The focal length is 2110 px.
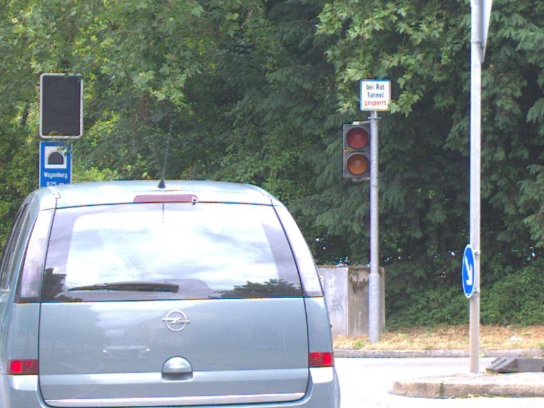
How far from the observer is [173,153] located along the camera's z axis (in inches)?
1372

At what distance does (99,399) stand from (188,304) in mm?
563

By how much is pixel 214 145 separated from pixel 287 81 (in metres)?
3.42

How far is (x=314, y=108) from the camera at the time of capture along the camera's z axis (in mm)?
31775

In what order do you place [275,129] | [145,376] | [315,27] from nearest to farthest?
[145,376] < [315,27] < [275,129]

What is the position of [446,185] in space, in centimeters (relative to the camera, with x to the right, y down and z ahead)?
(256, -26, 3102)

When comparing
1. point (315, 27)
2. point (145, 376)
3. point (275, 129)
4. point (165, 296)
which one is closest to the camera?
point (145, 376)

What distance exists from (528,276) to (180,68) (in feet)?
23.1

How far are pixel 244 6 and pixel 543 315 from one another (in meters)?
6.29

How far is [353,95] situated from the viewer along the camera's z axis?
104ft

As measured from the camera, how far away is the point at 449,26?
2879 centimetres

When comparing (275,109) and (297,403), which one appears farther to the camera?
(275,109)

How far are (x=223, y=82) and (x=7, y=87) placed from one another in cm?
536

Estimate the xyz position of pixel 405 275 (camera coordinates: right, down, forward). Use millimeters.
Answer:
(1990, 1061, 31495)

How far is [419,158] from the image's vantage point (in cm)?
3074

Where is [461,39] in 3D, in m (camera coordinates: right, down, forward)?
(2.59, -2.22, 28.83)

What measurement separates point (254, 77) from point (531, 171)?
5733 millimetres

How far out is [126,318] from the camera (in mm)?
9046

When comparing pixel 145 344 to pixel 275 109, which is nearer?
pixel 145 344

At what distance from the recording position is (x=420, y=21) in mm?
29439

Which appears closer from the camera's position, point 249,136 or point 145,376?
point 145,376

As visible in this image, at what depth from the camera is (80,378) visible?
9.07 meters

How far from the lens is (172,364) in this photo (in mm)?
9059
